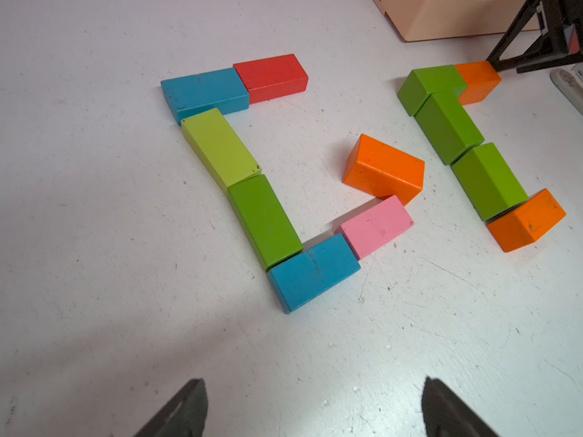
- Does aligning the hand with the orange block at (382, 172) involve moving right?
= yes
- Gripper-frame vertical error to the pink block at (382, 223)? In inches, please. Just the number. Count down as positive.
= -0.1
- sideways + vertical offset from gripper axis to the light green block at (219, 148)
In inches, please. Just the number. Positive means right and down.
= -2.6, -2.1
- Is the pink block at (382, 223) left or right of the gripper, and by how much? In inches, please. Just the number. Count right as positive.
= 2.2
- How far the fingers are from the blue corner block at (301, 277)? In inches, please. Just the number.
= 3.5
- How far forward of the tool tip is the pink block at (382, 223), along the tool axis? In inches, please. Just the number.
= 5.3
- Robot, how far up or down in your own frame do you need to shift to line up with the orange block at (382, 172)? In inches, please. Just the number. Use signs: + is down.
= -1.4
